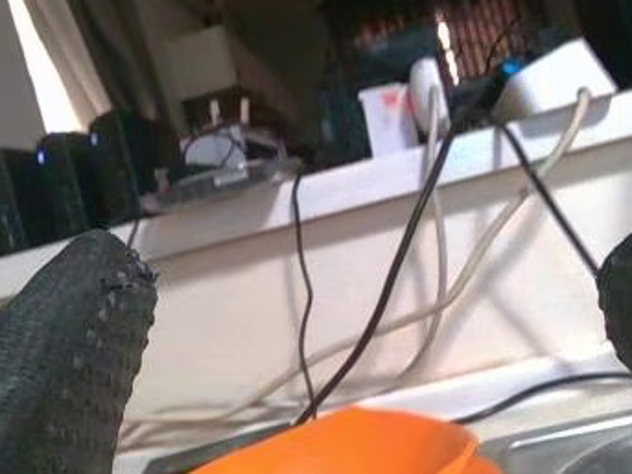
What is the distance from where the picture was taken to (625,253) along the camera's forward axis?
0.10 metres

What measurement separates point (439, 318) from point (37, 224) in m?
0.42

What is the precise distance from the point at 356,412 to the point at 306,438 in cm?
4.0

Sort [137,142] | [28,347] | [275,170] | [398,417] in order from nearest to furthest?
[28,347]
[398,417]
[275,170]
[137,142]

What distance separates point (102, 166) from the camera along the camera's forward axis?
722 millimetres

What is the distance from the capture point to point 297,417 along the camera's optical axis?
2.122ft

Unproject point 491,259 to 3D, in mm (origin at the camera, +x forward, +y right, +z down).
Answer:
(644, 152, 19)

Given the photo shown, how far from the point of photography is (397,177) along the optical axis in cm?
61.8

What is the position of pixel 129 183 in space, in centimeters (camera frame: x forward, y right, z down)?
(70.1, -17.5, -5.0)

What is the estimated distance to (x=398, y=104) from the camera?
67.5cm

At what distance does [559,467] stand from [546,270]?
18.3 cm

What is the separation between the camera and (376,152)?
2.236 feet

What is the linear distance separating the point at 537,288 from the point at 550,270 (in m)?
0.02

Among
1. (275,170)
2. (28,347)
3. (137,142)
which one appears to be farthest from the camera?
(137,142)

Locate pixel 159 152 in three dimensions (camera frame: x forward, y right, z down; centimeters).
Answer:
(76.1, -16.0, -8.7)

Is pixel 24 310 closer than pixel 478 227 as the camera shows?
Yes

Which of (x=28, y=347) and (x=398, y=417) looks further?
(x=398, y=417)

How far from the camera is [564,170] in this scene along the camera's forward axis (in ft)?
2.07

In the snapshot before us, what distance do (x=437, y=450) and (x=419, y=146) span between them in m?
0.25

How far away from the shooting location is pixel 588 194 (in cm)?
62.8

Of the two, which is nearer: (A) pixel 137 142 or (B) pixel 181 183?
(B) pixel 181 183

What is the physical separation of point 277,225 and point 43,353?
1.865 feet

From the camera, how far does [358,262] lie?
65.4 cm
